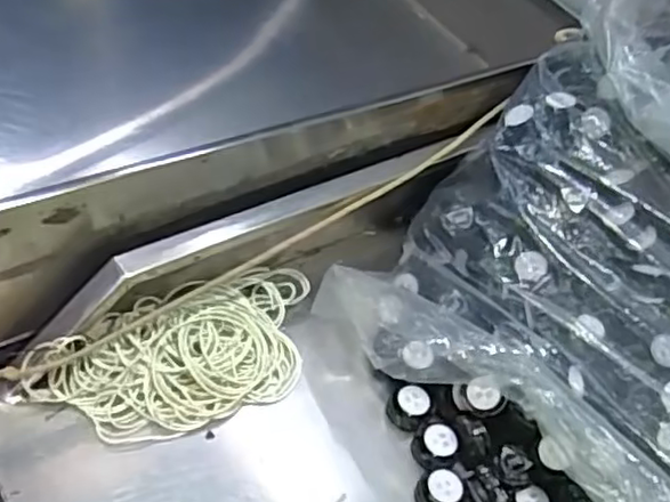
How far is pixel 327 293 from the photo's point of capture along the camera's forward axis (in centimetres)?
46.2

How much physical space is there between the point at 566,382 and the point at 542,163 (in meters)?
0.138

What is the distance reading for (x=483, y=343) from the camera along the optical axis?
43.8 cm

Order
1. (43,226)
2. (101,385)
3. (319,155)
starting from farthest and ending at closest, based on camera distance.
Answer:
(319,155) > (101,385) > (43,226)

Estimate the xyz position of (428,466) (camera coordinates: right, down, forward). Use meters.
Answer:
(0.054, 0.125, 0.424)

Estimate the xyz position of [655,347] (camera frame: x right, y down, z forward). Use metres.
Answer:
(0.189, 0.057, 0.432)

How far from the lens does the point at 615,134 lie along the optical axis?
0.464 meters

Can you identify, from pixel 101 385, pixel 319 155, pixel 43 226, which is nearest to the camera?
pixel 43 226

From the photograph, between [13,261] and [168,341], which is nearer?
[13,261]

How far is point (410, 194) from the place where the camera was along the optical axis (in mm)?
558

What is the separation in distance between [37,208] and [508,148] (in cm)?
28.6

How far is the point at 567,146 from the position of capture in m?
0.464

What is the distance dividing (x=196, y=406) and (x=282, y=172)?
154 millimetres

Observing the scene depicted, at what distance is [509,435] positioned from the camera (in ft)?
1.402

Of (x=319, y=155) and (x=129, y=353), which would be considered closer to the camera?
(x=129, y=353)

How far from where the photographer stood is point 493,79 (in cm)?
53.8

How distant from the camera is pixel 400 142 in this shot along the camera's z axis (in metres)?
0.514

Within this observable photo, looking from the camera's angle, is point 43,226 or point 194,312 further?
point 194,312

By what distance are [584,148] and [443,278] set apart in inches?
4.77

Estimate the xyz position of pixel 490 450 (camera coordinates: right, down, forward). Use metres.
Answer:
(0.089, 0.114, 0.420)

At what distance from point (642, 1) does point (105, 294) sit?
367 mm

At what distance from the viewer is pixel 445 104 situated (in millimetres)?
526

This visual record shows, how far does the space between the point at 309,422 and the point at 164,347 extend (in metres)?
0.303
